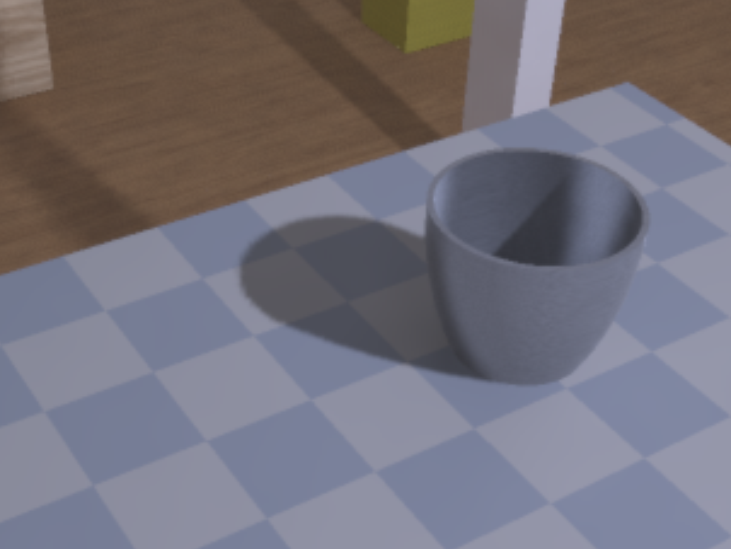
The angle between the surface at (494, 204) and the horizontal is 83 degrees.
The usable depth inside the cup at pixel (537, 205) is 2.6 inches.
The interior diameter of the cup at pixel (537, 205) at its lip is 3.5 inches.
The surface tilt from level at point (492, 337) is 77 degrees.
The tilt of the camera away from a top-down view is 54 degrees.
